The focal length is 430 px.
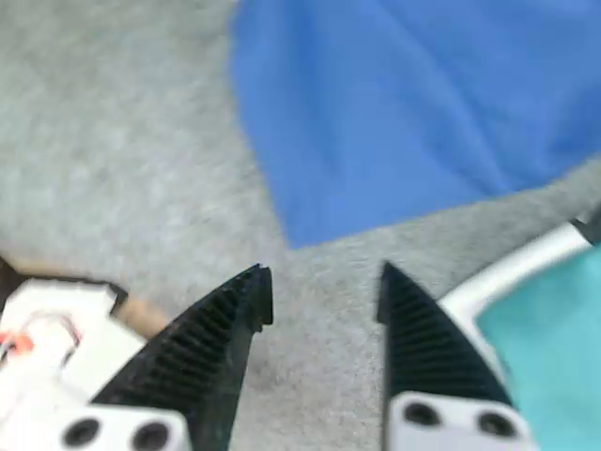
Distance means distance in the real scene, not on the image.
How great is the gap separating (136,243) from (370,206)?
12.4 cm

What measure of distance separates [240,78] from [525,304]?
15.2cm

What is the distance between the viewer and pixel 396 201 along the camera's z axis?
20.1 cm

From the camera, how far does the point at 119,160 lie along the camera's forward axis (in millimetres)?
203

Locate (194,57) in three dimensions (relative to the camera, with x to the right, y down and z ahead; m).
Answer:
(-0.041, -0.067, 0.176)

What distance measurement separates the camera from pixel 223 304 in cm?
11.2

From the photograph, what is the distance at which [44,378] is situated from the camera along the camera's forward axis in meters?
0.234

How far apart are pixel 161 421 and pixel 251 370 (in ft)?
0.672

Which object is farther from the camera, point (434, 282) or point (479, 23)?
point (434, 282)

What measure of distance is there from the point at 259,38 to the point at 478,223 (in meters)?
0.130

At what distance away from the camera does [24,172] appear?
212 millimetres

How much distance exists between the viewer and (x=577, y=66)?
0.541 ft

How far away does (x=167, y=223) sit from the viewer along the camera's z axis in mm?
219

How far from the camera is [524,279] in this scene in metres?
0.195

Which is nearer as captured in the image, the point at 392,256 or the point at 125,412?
the point at 125,412

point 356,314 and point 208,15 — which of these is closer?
point 208,15

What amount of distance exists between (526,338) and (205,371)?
14.2 centimetres

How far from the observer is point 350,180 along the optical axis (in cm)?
19.8

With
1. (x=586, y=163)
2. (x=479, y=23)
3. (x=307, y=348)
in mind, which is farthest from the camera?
(x=307, y=348)

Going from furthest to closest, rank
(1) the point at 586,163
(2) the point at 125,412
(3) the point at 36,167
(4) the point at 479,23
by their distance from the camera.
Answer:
(3) the point at 36,167, (1) the point at 586,163, (4) the point at 479,23, (2) the point at 125,412

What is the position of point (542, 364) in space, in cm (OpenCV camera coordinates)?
(10.3, 5.9, 17.8)

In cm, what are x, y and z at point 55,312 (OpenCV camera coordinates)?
(-13.5, 5.2, 24.2)

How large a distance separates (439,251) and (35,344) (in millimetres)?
225
